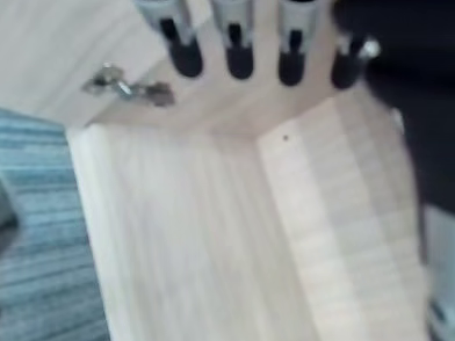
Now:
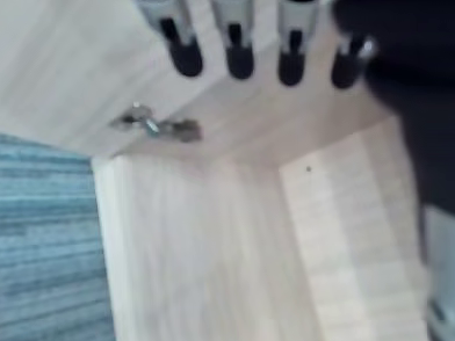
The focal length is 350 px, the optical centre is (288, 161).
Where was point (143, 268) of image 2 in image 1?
[125, 231]
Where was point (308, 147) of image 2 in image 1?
[283, 116]
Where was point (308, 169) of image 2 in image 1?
[285, 139]
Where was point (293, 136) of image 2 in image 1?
[267, 103]
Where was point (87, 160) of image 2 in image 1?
[61, 131]
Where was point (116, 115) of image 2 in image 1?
[87, 78]
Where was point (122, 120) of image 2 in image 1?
[93, 82]
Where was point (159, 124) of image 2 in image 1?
[131, 87]
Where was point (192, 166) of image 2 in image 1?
[168, 136]
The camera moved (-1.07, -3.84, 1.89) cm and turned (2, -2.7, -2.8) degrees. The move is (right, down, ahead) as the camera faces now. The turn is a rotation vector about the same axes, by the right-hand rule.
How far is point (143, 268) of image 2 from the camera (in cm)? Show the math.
Same point in image 1: (125, 231)
Lens distortion: small
Corrected for the turn = (125, 231) rotated by (-2, 2.7, 2.8) degrees = (140, 235)
Parallax in y = 235 - 268 = -33 px
Pixels from centre = 235 - 161 = 74 px
Depth = (focal length * move down - pixels from centre * move ahead) / parallax = (350 * (-3.84) - 74 * 1.89) / (-33) = (-1344 - 139.86) / (-33) = -1483.86 / (-33) = 45.0 cm
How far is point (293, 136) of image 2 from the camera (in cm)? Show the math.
Same point in image 1: (267, 103)
Lens distortion: small
Corrected for the turn = (267, 103) rotated by (-2, 2.7, 2.8) degrees = (286, 115)
Parallax in y = 115 - 136 = -21 px
Pixels from centre = 115 - 161 = -46 px
Depth = (focal length * move down - pixels from centre * move ahead) / parallax = (350 * (-3.84) - (-46) * 1.89) / (-21) = (-1344 - (-86.94)) / (-21) = -1257.06 / (-21) = 59.9 cm
